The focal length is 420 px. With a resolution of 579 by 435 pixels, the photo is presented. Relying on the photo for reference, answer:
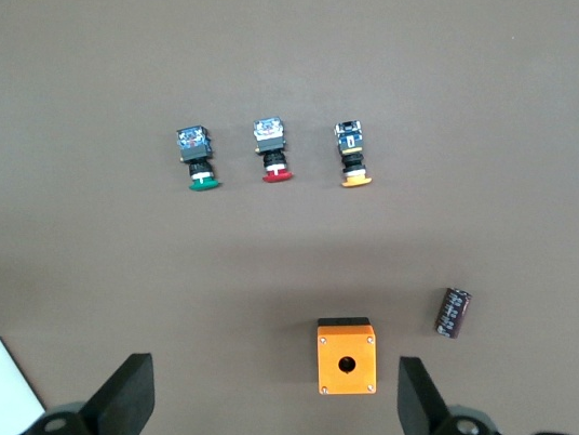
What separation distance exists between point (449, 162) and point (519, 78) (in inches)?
5.49

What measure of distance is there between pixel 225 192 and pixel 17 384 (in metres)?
0.400

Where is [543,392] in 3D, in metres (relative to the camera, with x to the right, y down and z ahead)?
(0.359, 0.246, 0.571)

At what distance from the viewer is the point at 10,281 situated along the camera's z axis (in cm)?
60.3

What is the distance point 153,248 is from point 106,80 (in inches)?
9.15

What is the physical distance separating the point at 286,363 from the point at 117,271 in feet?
0.884

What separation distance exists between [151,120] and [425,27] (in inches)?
14.89

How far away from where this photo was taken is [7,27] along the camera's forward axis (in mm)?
562

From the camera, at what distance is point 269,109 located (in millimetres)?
552

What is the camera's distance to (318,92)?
1.790 ft

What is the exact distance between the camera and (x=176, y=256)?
0.583 m

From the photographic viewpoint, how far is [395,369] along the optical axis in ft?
1.905

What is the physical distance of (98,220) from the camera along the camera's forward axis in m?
0.584

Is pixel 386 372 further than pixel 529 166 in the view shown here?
Yes

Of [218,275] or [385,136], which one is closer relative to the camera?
[385,136]

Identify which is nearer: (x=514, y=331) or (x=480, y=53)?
(x=480, y=53)

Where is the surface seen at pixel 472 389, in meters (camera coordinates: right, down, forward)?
(0.258, 0.242, 0.577)

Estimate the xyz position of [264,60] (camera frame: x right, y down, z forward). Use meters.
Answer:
(-0.033, -0.205, 0.545)

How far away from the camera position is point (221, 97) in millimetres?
555

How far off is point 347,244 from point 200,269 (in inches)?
8.07

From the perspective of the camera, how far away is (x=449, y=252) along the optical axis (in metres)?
0.558
